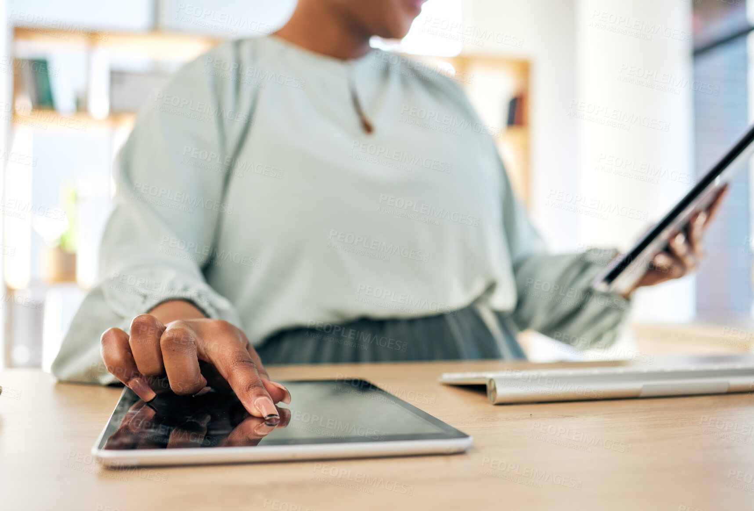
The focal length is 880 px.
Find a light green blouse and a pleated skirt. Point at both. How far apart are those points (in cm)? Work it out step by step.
Light green blouse: pixel (319, 208), depth ≈ 91.3 cm
Pleated skirt: pixel (397, 340), depth ≈ 92.1 cm
Difference across the image ≈ 16.0 cm
Depth difference = 92.1 - 91.3 = 0.8 cm
Straight-line distance = √(difference across the image² + depth difference²) = √(16.0² + 0.8²) = 16.0 cm
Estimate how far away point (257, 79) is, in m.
0.957
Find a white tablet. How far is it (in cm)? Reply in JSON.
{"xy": [291, 439], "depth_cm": 52.2}
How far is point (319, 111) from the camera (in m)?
0.987
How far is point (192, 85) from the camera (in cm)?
91.6
